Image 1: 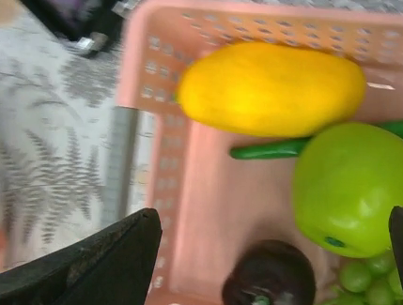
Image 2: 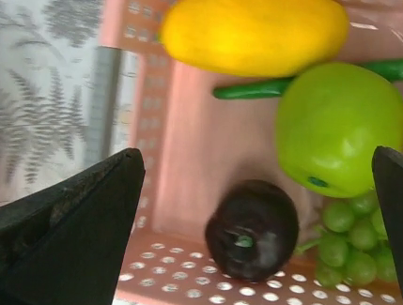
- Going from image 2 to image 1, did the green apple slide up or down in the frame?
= down
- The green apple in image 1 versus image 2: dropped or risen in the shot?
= dropped
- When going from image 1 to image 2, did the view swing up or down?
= down
